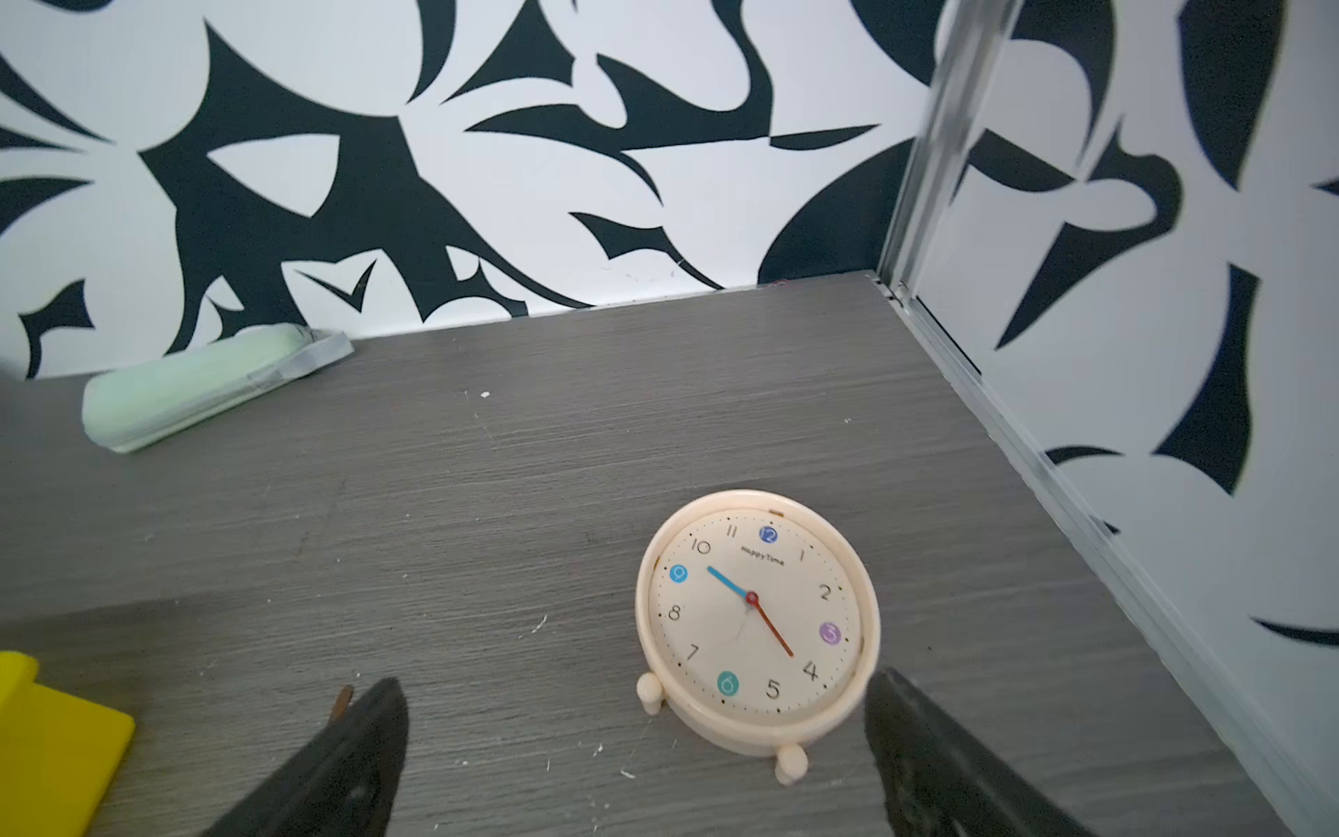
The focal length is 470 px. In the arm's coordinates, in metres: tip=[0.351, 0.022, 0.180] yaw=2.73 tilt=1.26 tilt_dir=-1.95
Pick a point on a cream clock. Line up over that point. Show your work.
Cream clock: pixel (756, 623)
Going straight down, the gripper lands at: (685, 817)
Offset right in the picture: about 0.042 m
Offset up in the picture: about 0.067 m
Picture right, in the arm's axes = (cos(yaw), sin(yaw)) = (cos(2.73), sin(2.73)) = (-0.916, 0.400)
Picture up, in the arm's axes = (-sin(yaw), cos(yaw)) = (-0.400, -0.916)
Move = offset right * picture right + offset up * picture up = 0.042 * (-0.916, 0.400) + 0.067 * (-0.400, -0.916) = (-0.065, -0.045) m
New position = tip + move = (0.351, 0.022) + (-0.065, -0.045) = (0.286, -0.023) m
Distance to move = sqrt((-0.065)^2 + (-0.045)^2) = 0.079 m
Lined up before moving (within 0.02 m)? 0.079 >= 0.02, so no
